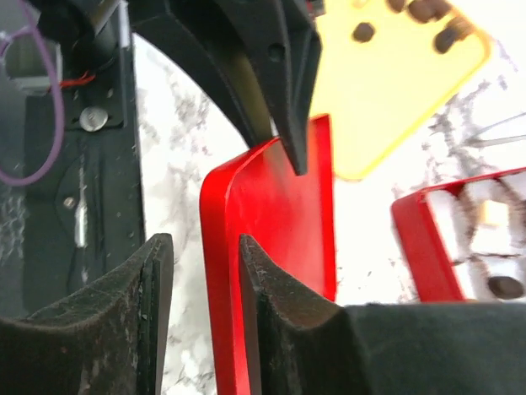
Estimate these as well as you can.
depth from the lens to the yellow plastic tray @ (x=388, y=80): 18.5 inches
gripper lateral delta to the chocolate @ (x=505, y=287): 12.6 inches to the right
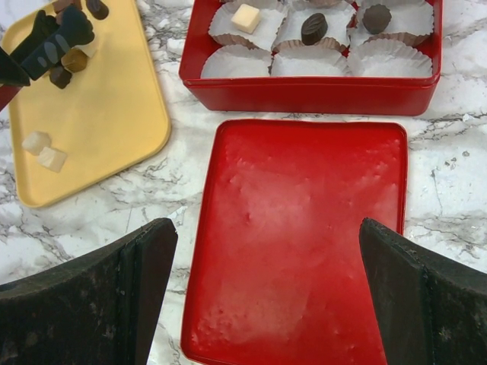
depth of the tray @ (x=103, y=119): 16.6 inches
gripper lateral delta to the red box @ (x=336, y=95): 2.4 inches to the right
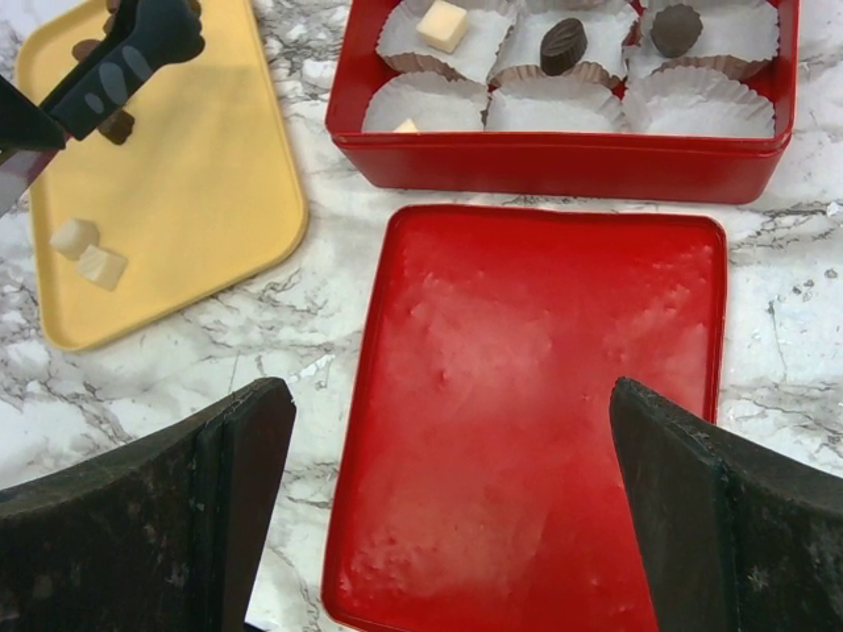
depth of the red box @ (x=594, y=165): 12.0 inches
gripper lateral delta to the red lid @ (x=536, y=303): 1.8 inches to the right
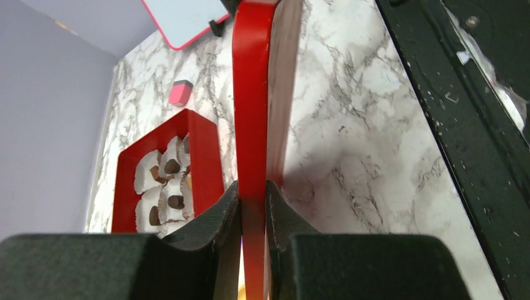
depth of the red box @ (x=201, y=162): 16.1 inches
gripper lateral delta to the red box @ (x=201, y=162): 3.6 inches to the left
